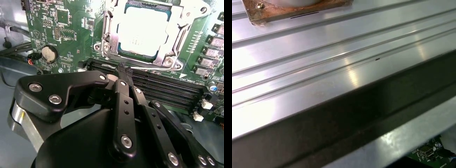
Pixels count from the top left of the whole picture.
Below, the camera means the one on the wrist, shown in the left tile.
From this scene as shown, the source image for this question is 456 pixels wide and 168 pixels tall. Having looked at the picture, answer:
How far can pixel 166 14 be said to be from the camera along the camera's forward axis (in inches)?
4.90

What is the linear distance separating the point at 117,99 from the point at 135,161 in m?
0.040

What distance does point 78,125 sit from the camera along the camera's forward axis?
0.069 m

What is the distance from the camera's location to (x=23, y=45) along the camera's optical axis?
0.673ft

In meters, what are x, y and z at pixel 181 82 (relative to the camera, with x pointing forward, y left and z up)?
(0.159, -0.081, 0.001)

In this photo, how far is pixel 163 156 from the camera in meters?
0.064

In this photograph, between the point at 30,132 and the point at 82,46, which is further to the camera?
the point at 82,46

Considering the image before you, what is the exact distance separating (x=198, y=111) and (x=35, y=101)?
0.552 ft

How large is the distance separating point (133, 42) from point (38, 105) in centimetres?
11.0

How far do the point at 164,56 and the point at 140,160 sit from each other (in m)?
0.111

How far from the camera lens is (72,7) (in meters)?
0.150

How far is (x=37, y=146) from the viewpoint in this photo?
2.46 inches

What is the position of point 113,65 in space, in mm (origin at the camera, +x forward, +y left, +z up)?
(172, -3, 22)

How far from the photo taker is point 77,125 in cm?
6.9

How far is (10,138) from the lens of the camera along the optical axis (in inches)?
5.11

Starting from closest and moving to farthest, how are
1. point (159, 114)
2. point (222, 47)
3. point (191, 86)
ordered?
point (159, 114) → point (222, 47) → point (191, 86)

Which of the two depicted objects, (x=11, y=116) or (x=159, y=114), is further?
(x=159, y=114)

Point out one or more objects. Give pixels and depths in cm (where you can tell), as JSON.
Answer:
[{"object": "thin wire locking lever", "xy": [148, 68]}, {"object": "cpu cover", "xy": [176, 38], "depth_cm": 13.3}]
